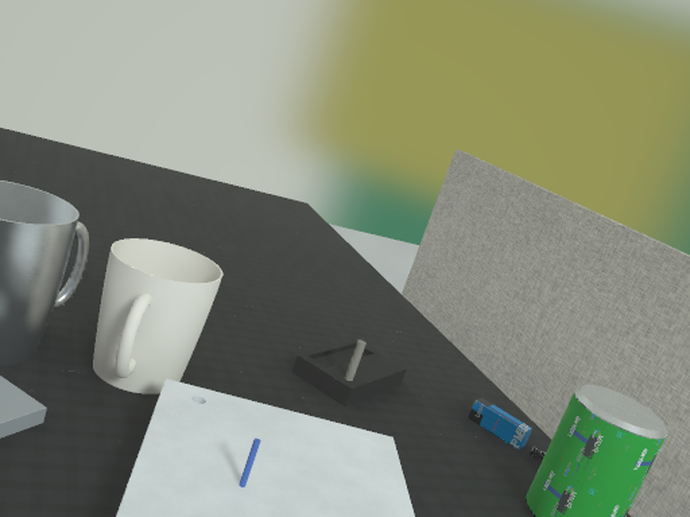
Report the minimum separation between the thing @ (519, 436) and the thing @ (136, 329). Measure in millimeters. About 290 millimeters.
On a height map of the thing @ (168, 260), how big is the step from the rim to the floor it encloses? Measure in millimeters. About 97 millimeters.
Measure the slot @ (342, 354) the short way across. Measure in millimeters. About 24 millimeters.
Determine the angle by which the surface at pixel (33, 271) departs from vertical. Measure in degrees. About 1°.
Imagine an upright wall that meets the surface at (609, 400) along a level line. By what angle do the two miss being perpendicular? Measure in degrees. About 0°.
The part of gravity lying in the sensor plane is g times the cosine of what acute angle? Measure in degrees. About 14°.
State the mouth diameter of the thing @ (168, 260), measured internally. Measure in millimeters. About 86 millimeters.
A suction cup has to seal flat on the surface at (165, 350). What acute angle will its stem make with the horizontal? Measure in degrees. About 6°.
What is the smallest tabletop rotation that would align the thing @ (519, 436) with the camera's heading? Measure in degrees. About 55°.
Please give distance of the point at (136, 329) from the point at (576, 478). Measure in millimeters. About 349 millimeters.
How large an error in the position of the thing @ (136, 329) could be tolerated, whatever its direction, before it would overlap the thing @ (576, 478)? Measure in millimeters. About 296 millimeters.
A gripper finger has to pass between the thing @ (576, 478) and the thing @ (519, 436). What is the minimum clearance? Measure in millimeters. About 67 millimeters.
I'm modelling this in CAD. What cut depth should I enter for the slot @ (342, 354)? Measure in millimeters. About 6 millimeters.
